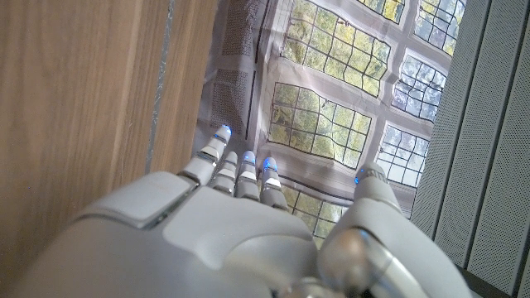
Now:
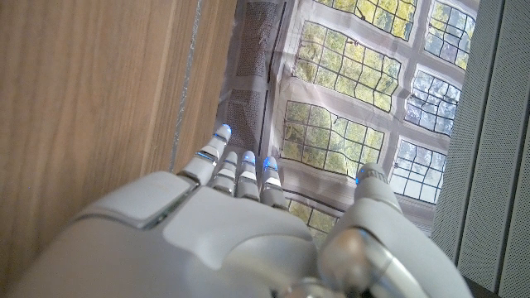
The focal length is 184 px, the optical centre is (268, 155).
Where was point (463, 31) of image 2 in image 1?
[452, 15]
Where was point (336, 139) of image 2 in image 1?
[324, 123]
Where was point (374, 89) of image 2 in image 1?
[363, 73]
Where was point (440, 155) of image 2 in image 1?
[424, 140]
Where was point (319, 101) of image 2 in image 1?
[307, 83]
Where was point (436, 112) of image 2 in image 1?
[421, 99]
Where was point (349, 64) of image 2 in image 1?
[339, 46]
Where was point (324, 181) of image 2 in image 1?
[311, 165]
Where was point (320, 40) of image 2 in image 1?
[309, 18]
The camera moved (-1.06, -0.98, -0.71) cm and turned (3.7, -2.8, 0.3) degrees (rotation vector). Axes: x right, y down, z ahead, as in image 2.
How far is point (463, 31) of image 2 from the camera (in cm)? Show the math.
Same point in image 1: (452, 15)
Lens distortion: small, but non-square pixels can throw off triangulation
Depth by eye ≈ 63.0 cm
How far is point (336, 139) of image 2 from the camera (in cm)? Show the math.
Same point in image 1: (324, 123)
Lens distortion: small
Corrected for the turn = (324, 123) rotated by (-3.7, 2.8, -0.3) degrees = (333, 134)
Shift in y = 134 − 139 = -5 px, too small to triangulate
Depth by eye ≈ 53.2 cm
